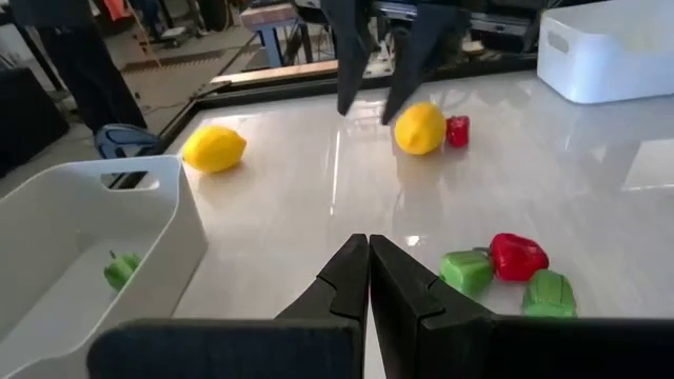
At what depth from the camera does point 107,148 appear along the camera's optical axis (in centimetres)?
46.7

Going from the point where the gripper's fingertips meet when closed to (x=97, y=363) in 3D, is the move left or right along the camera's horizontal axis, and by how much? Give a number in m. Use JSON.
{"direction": "left", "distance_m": 0.036}

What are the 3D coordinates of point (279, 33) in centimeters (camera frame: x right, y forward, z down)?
(-30.5, 173.3, -81.4)

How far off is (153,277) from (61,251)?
5.55 inches

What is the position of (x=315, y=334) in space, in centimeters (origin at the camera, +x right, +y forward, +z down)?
(-0.2, 3.5, 1.4)

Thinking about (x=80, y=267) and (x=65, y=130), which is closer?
(x=80, y=267)

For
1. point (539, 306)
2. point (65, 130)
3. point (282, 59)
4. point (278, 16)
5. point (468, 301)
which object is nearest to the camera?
point (468, 301)

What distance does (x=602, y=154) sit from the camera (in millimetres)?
325

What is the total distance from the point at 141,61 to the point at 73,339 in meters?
4.997

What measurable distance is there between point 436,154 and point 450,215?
3.85 inches

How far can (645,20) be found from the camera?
0.444 m

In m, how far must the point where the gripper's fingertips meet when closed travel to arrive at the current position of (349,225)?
0.190

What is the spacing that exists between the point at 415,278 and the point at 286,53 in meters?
1.900

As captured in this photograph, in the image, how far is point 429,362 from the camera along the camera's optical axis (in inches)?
2.17

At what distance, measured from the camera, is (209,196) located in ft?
1.198

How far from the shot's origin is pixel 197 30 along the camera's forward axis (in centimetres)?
486.5

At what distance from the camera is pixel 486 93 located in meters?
0.466

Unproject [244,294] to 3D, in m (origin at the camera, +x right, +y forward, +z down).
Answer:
(-0.071, 0.256, 0.076)

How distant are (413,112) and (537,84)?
0.760 ft

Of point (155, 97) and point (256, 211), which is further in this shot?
point (155, 97)

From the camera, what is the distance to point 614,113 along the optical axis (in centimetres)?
37.9

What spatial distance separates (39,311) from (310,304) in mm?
319

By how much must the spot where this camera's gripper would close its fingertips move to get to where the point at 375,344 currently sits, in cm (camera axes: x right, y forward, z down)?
(1.2, 10.1, 7.5)

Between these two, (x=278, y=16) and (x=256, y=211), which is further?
(x=278, y=16)

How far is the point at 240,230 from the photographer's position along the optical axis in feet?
1.034

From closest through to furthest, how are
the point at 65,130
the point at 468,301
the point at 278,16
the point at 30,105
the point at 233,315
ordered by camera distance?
the point at 468,301
the point at 233,315
the point at 278,16
the point at 30,105
the point at 65,130

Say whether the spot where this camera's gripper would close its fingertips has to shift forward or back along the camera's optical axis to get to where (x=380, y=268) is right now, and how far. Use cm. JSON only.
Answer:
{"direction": "back", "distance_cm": 2.7}
